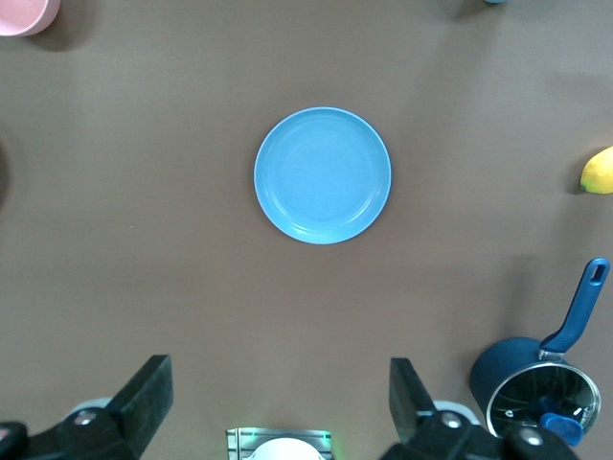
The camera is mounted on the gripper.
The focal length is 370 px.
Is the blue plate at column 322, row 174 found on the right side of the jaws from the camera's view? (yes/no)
Yes
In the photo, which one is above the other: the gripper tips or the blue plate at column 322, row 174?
The blue plate at column 322, row 174 appears above the gripper tips in the photo.
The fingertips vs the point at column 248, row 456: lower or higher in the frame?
In the frame, the fingertips appear higher than the point at column 248, row 456.
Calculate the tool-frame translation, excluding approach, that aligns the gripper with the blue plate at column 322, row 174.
It's 1.4in right and 3.9in up in the gripper's frame.
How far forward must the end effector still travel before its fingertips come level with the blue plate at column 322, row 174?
15.9in more.
